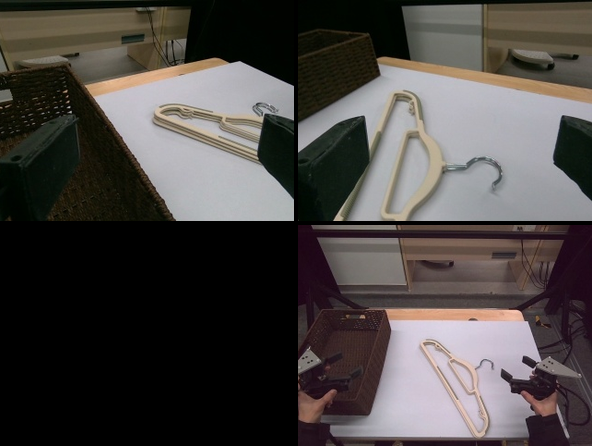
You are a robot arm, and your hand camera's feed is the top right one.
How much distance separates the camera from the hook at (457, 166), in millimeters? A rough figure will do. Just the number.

290

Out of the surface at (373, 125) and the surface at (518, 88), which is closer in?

surface at (373, 125)

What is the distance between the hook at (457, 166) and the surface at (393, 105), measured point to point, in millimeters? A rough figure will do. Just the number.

222

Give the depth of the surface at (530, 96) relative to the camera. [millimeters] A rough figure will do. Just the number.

419

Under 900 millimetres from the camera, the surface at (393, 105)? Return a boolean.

true

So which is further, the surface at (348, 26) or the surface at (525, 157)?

surface at (348, 26)

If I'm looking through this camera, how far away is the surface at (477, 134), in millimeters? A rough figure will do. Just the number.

343

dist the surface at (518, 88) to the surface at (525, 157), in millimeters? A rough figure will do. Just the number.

235

